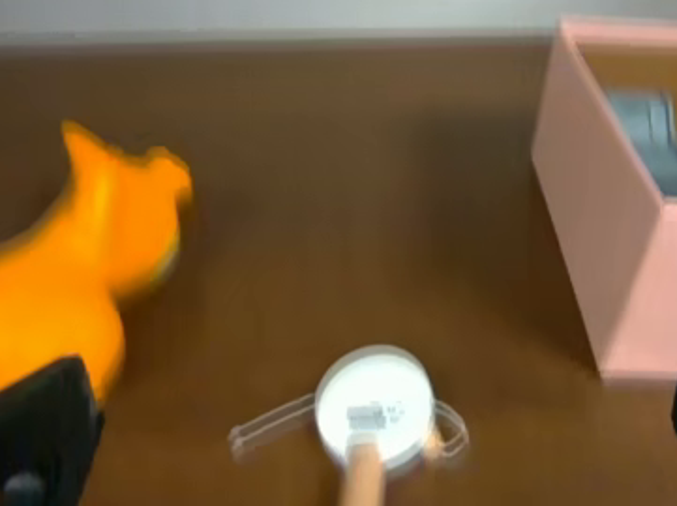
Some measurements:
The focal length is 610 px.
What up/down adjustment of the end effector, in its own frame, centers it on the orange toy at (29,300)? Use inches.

For the arm to point straight at the orange toy at (29,300), its up/down shift in the gripper frame is 3.0 in down.

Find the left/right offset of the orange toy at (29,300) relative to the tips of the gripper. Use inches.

5.6 in left to line up with the orange toy at (29,300).

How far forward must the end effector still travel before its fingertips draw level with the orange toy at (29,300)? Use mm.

The orange toy at (29,300): 118 mm.

